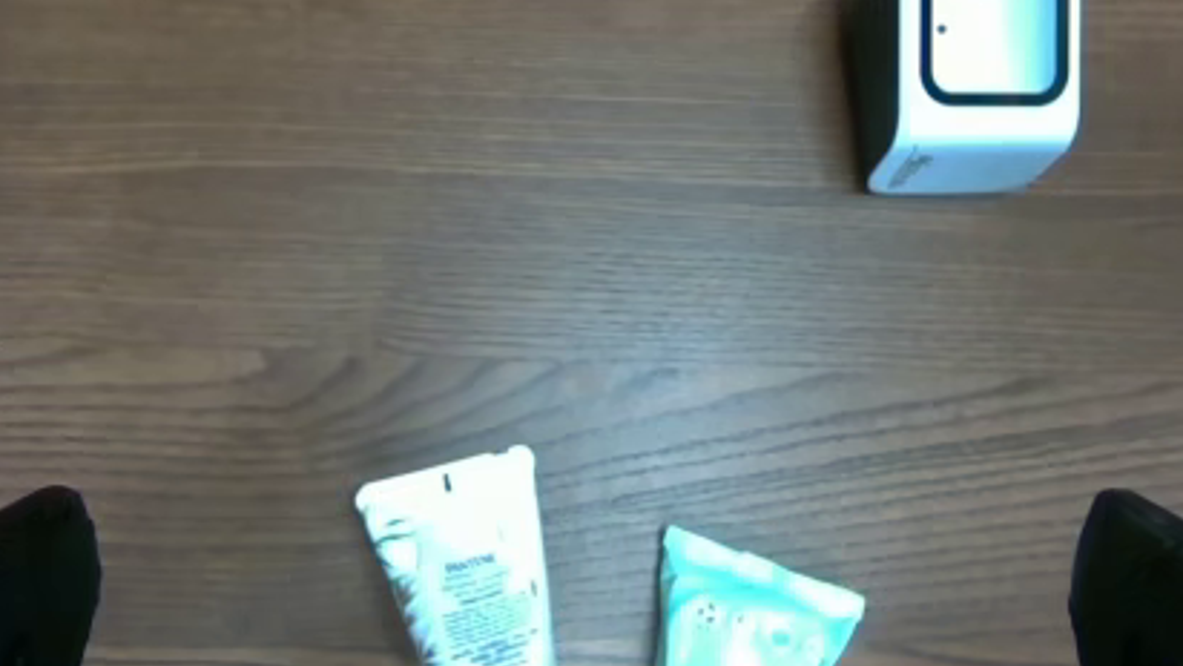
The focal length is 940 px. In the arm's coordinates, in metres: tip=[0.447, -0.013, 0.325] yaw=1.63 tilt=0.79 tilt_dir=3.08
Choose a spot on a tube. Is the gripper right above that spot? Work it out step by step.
Tube: pixel (455, 512)
Going straight down, the gripper lands at: (469, 530)
Gap right in the image ≈ -0.006 m
Gap up in the image ≈ 0.007 m
Image right, in the arm's axes = (cos(yaw), sin(yaw)) = (cos(1.63), sin(1.63)) = (-0.059, 0.998)
Image up, in the arm's axes = (-sin(yaw), cos(yaw)) = (-0.998, -0.059)
Move = gap right × image right + gap up × image up = -0.006 × (-0.059, 0.998) + 0.007 × (-0.998, -0.059) = (-0.007, -0.006) m
New position = tip + move = (0.447, -0.013) + (-0.007, -0.006) = (0.440, -0.019) m
Length of the move = √((-0.007)² + (-0.006)²) = 0.009 m
Lined up (within 0.02 m)? 0.009 < 0.02, so yes
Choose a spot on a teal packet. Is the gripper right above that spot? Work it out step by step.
Teal packet: pixel (759, 624)
Going straight down, the gripper lands at: (469, 530)
Gap right in the image ≈ 0.122 m
Gap up in the image ≈ -0.036 m
Image right, in the arm's axes = (cos(yaw), sin(yaw)) = (cos(1.63), sin(1.63)) = (-0.059, 0.998)
Image up, in the arm's axes = (-sin(yaw), cos(yaw)) = (-0.998, -0.059)
Move = gap right × image right + gap up × image up = 0.122 × (-0.059, 0.998) + (-0.036) × (-0.998, -0.059) = (0.029, 0.124) m
New position = tip + move = (0.447, -0.013) + (0.029, 0.124) = (0.476, 0.111) m
Length of the move = √(0.029² + 0.124²) = 0.127 m
Lined up (within 0.02 m)? 0.127 ≥ 0.02, so no
